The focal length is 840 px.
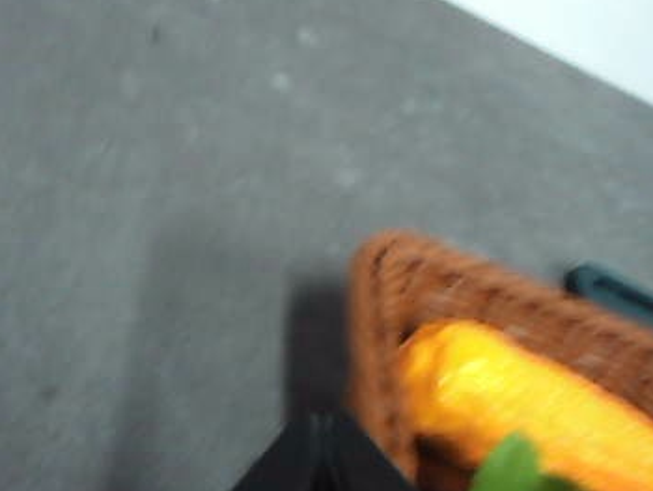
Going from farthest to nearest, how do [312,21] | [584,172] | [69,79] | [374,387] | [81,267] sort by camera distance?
[584,172] > [312,21] > [69,79] > [81,267] > [374,387]

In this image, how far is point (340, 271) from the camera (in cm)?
40.8

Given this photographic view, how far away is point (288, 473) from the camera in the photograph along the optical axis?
105 millimetres

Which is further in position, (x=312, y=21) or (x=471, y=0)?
(x=471, y=0)

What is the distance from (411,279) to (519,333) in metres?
0.06

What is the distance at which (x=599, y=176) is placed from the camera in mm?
658

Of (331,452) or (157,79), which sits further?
(157,79)

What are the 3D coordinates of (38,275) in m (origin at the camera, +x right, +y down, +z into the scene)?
(-0.107, 0.011, 0.315)

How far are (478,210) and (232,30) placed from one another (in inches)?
7.49

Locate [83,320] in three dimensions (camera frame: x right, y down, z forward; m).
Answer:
(-0.089, 0.027, 0.311)

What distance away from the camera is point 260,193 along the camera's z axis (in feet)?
1.38

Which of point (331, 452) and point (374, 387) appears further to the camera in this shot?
point (374, 387)

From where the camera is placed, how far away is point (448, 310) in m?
0.35

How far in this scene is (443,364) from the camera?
30.2cm

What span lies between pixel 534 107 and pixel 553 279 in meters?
0.23

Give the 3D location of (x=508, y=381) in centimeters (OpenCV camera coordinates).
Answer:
(6.6, 4.9, 30.6)

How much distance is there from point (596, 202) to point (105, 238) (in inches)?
15.61

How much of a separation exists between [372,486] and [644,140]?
74.0cm

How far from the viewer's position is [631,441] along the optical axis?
1.087 feet

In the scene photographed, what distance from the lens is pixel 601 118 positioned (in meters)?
0.76

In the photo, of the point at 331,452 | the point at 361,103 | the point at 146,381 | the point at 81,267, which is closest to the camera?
the point at 331,452

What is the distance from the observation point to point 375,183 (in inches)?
19.05

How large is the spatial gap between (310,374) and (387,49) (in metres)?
0.35
